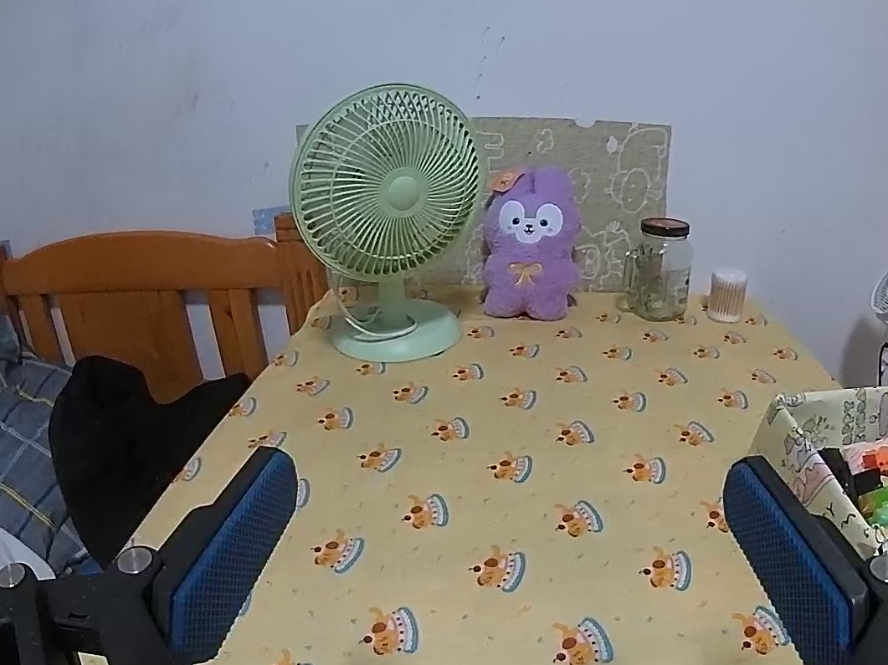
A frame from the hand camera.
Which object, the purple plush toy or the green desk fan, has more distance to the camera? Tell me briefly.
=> Probably the purple plush toy.
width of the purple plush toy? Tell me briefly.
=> Just about 0.124 m.
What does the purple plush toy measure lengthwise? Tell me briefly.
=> Probably 0.219 m.
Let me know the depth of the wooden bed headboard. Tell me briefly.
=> 0.803 m, roughly.
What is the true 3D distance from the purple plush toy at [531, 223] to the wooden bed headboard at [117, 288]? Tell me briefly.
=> Just about 0.808 m.
